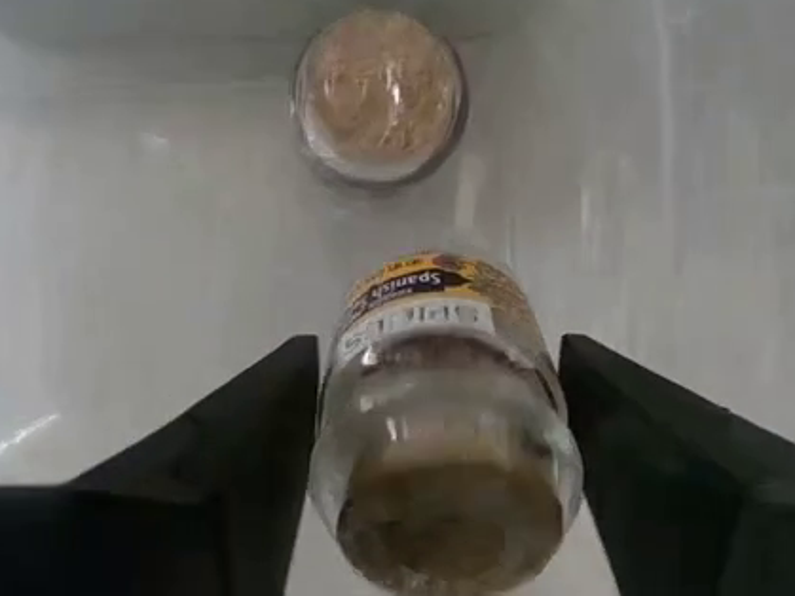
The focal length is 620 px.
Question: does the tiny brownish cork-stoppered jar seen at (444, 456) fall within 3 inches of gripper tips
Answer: Yes.

